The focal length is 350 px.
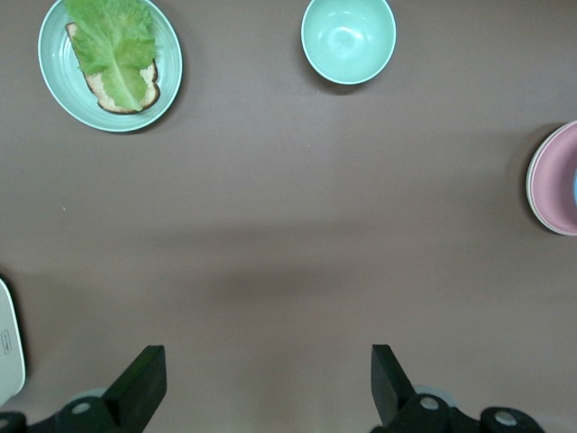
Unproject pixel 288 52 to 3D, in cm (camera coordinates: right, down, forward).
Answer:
(-0.4, -25.7, 53.4)

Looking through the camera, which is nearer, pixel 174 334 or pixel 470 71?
pixel 470 71

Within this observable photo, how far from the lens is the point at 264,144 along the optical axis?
1.830 feet

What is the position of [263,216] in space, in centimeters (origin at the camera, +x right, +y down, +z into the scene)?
(-4.6, -0.6, 57.9)

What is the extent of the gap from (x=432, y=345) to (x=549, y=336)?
0.750 ft

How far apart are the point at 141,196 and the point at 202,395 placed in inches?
14.80

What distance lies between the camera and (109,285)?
1.925 feet

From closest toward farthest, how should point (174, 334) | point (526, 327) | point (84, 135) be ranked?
point (84, 135)
point (174, 334)
point (526, 327)

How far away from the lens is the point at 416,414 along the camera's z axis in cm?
9.9

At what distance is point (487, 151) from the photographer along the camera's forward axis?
58.2cm

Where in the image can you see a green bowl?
(348, 38)

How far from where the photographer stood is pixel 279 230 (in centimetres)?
58.5

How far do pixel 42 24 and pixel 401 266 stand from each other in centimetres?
66.3

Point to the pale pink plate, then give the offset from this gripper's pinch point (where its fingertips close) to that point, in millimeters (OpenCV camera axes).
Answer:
(560, 179), offset (467, -132, 424)

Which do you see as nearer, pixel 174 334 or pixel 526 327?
pixel 174 334

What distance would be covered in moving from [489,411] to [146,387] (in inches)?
4.57

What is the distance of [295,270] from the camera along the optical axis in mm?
600

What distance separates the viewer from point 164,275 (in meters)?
0.59

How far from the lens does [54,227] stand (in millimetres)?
563
